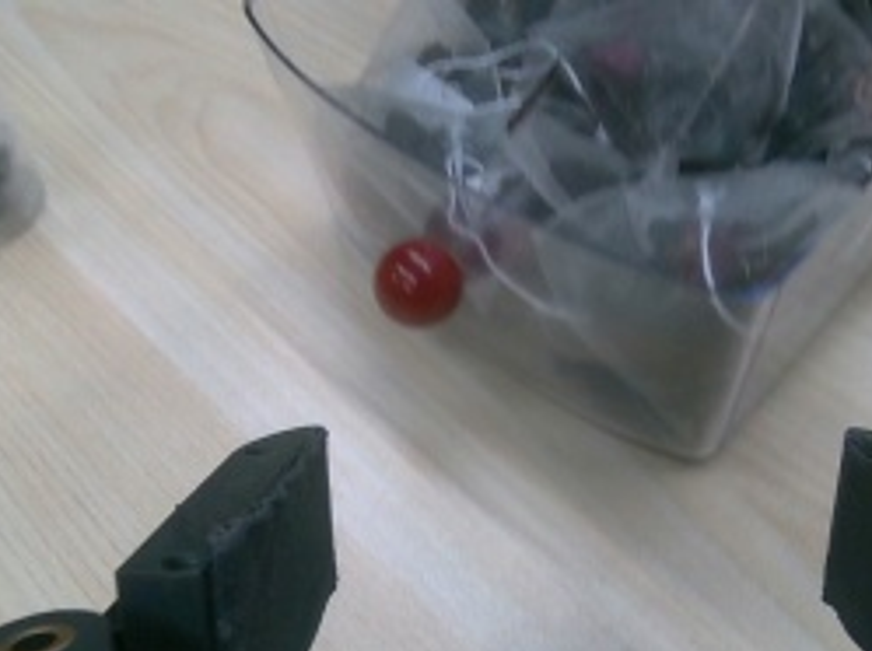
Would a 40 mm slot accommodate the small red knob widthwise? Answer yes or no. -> yes
